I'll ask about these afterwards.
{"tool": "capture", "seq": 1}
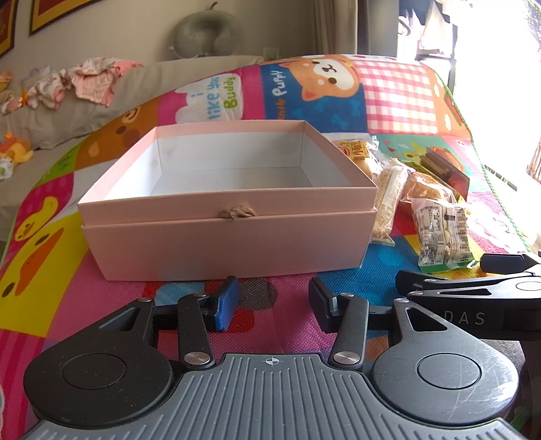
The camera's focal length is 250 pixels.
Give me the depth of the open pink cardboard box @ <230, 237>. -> Somewhere near 149 millimetres.
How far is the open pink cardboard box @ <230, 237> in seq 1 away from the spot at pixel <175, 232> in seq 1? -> Approximately 33 millimetres.
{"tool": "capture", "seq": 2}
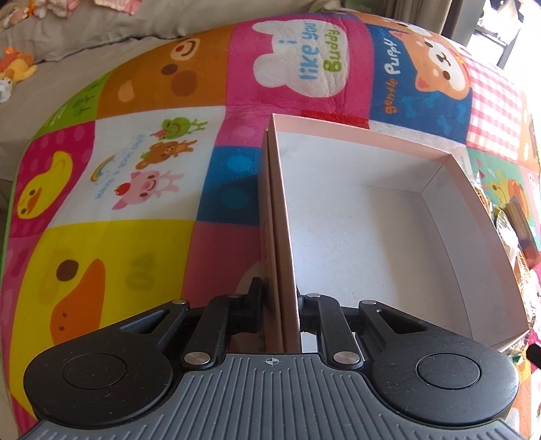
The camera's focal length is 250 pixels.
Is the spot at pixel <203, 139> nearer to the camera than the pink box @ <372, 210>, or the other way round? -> The pink box @ <372, 210> is the nearer one.
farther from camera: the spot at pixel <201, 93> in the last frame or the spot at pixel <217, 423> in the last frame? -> The spot at pixel <201, 93> in the last frame sits farther back.
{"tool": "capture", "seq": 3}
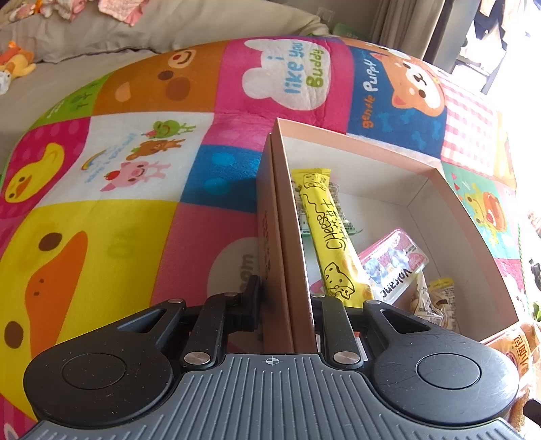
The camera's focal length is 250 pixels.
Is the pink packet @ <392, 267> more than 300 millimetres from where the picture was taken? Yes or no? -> No.
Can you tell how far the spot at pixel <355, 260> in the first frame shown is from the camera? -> 179 millimetres, roughly.
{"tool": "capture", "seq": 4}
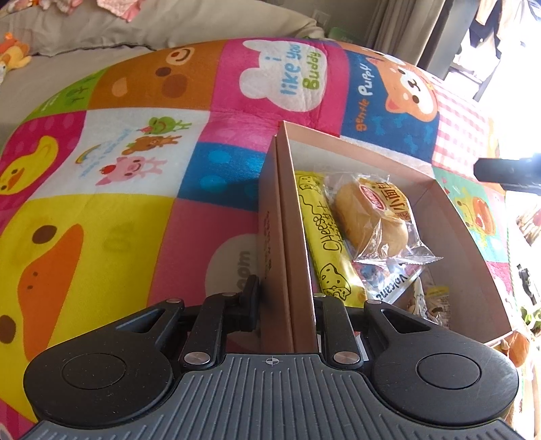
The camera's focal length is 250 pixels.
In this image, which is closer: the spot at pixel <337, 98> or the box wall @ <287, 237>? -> The box wall @ <287, 237>, by the look of it.
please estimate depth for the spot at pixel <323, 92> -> Around 341 millimetres.
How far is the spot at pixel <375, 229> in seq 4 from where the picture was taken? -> Roughly 166 millimetres from the viewpoint.
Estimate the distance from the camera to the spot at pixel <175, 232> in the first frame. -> 141 millimetres from the camera.
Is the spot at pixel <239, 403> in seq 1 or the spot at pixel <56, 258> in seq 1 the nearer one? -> Closer: the spot at pixel <239, 403> in seq 1
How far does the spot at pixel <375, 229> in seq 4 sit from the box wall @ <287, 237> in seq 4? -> Roughly 79 millimetres in a straight line.
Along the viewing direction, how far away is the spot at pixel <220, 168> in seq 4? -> Roughly 238 millimetres from the viewpoint.
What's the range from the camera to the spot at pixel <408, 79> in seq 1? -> It's roughly 437 millimetres from the lens.
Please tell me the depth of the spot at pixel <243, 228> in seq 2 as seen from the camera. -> It's about 192 millimetres away.
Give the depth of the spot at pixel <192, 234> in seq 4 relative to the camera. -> About 179 millimetres from the camera.
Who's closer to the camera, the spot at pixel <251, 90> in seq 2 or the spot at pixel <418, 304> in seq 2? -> Looks like the spot at pixel <418, 304> in seq 2.
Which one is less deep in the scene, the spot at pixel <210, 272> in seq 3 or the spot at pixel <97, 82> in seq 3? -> The spot at pixel <210, 272> in seq 3 is in front.
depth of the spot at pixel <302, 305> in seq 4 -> Roughly 95 millimetres.
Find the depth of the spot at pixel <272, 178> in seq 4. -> The spot at pixel <272, 178> in seq 4 sits about 163 millimetres away.
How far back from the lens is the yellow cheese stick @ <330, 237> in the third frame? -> Roughly 161 millimetres from the viewpoint.
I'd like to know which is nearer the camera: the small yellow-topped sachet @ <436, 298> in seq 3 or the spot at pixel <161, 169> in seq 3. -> the small yellow-topped sachet @ <436, 298> in seq 3
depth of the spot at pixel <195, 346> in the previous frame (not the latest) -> The camera is 62 millimetres from the spot at pixel <195, 346> in the previous frame (not the latest).
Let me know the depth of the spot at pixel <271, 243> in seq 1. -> It's 156 millimetres away.
